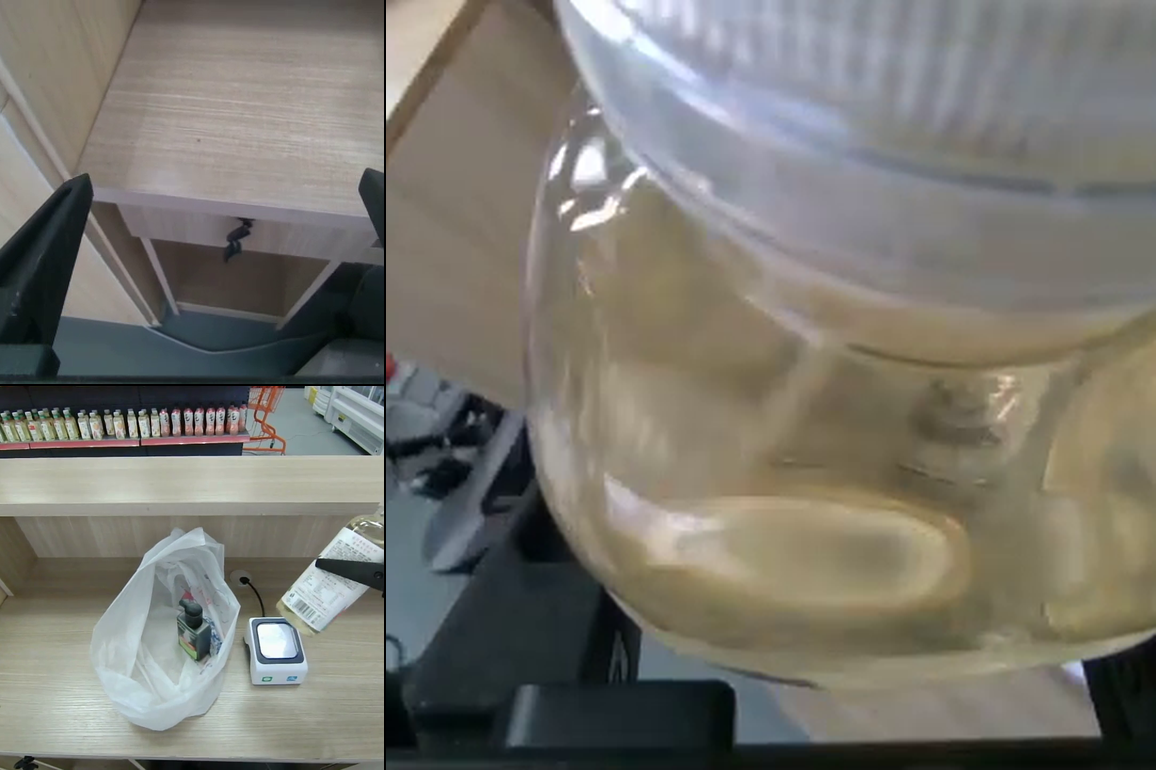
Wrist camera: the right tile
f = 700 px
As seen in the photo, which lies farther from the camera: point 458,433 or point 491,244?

It's point 458,433.

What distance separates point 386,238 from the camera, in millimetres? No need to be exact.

Roughly 633 mm.

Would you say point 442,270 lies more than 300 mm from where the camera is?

yes

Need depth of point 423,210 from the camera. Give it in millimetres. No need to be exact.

Roughly 640 mm.

